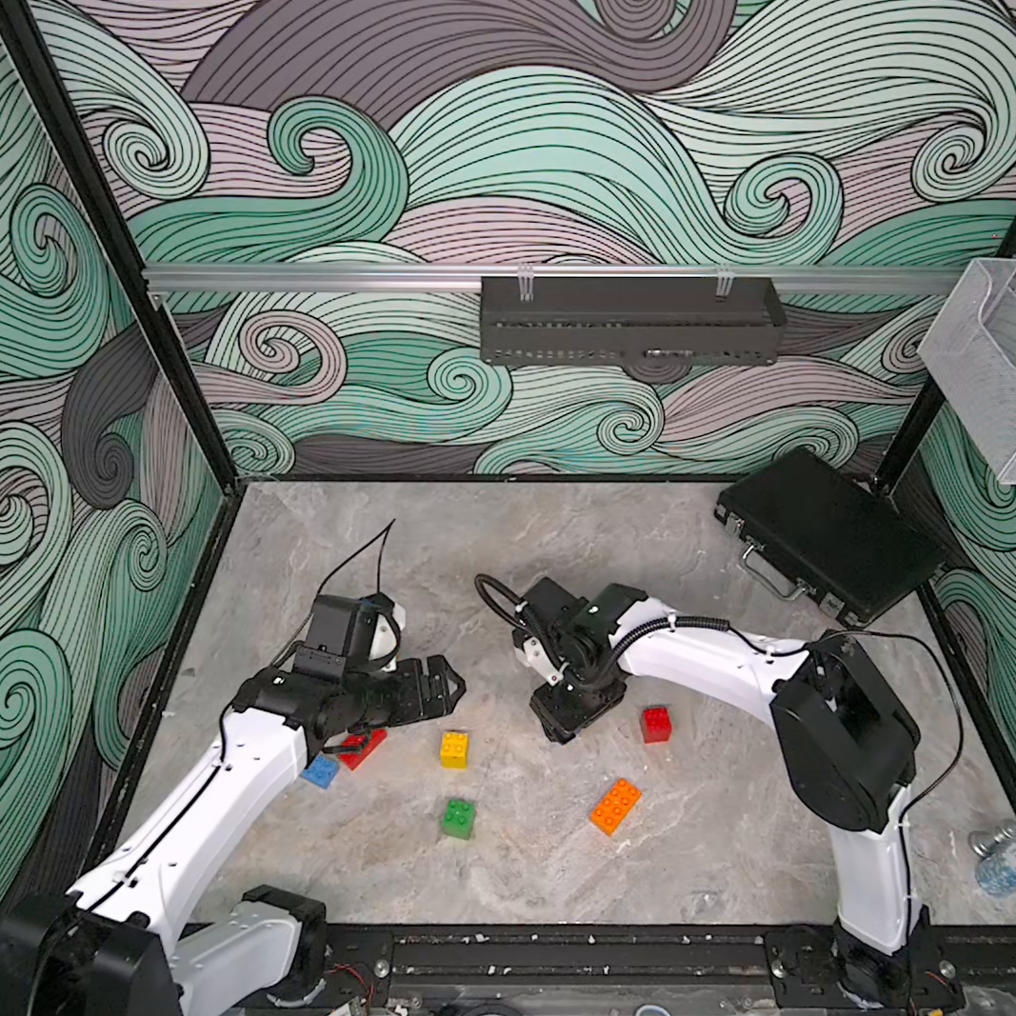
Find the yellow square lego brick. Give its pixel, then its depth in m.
(455, 747), 0.880 m
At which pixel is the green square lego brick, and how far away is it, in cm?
(458, 816), 82.2 cm
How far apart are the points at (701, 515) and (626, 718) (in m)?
0.407
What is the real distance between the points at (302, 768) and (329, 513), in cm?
68.5
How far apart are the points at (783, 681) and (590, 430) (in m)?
0.755
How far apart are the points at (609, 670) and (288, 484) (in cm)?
79.4
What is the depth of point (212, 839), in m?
0.465
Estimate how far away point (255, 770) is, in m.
0.517
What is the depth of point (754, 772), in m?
0.896
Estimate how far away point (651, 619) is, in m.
0.625
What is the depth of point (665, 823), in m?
0.857
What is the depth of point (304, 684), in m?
0.590
